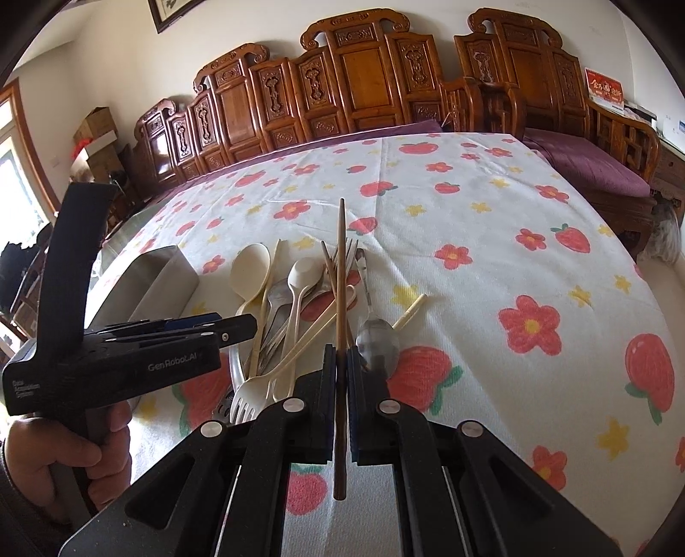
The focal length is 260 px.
1. What's the depth of the point at x=278, y=310 in this frame?
Somewhere near 0.226 m.
2. Seen from the camera, which is farther off, the white plastic fork near x=248, y=396 or the point at x=505, y=441?
Farther: the white plastic fork near x=248, y=396
3. The white plastic fork near x=248, y=396 from the point at x=211, y=382, distance?
Just about 0.062 m.
4. Along the viewing direction, how far away is the point at x=218, y=136?
I'd say 1.208 m.
